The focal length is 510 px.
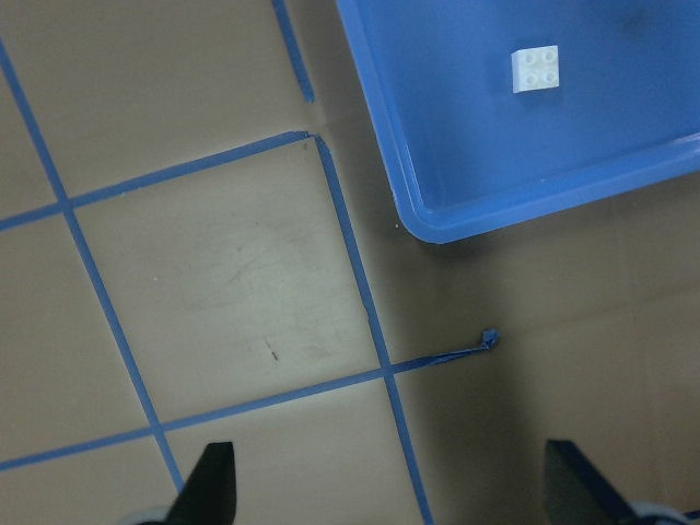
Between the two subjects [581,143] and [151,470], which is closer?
[581,143]

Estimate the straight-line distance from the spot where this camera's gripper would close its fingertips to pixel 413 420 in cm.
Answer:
36.9

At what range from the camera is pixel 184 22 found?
16.73 inches

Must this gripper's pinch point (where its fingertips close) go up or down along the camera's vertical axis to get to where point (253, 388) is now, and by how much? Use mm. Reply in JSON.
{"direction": "down", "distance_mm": 69}

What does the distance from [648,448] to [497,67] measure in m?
0.411

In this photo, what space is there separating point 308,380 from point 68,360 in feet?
0.781

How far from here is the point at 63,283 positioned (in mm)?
480

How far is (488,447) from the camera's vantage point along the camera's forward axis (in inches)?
20.43

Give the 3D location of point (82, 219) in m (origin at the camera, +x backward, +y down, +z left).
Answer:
(-0.465, -0.039, 0.250)

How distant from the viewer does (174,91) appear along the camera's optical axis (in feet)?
1.437

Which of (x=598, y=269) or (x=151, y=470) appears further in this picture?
(x=151, y=470)

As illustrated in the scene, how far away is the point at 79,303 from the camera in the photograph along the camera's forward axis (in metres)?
0.484

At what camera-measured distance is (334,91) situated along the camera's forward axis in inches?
17.22

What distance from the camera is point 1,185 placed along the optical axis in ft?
1.502

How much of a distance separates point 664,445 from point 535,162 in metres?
0.326

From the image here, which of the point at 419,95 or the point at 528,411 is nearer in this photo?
the point at 419,95

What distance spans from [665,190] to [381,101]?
27.1 cm

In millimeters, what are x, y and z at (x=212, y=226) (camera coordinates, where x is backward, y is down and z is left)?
(-466, -32, 131)

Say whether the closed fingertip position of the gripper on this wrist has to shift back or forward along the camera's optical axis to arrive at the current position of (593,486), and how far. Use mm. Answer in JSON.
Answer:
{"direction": "back", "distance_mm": 42}

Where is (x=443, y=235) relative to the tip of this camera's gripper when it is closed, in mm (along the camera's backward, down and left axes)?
(-275, -81, -65)

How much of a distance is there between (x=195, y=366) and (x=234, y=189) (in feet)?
0.593

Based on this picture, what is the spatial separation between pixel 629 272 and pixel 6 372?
61.3cm

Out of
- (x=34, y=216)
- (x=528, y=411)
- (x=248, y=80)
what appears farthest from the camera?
(x=528, y=411)

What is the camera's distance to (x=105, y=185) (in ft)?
1.501

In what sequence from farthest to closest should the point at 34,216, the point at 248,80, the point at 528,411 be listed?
the point at 528,411, the point at 34,216, the point at 248,80

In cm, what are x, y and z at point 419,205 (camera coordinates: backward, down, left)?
(-44.8, -5.0, -5.7)

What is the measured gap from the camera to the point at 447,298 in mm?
481
